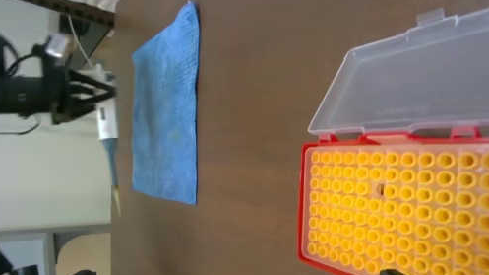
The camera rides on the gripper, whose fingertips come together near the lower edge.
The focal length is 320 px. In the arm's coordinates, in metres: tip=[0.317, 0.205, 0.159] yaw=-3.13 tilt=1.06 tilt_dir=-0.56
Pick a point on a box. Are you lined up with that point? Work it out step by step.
Box: at (415, 228)
Going straight down, the gripper lands at: (423, 239)
Gap right in the image ≈ -0.004 m
Gap up in the image ≈ 0.005 m
Image right, in the arm's axes = (cos(yaw), sin(yaw)) = (cos(-3.13), sin(-3.13)) = (-1.000, -0.012)
Image up, in the arm's axes = (-sin(yaw), cos(yaw)) = (0.012, -1.000)
Move = gap right × image right + gap up × image up = -0.004 × (-1.000, -0.012) + 0.005 × (0.012, -1.000) = (0.004, -0.005) m
New position = tip + move = (0.317, 0.205) + (0.004, -0.005) = (0.321, 0.200) m
Distance to move = √(0.004² + (-0.005)²) = 0.006 m
Lined up (within 0.02 m)? 0.006 < 0.02, so yes
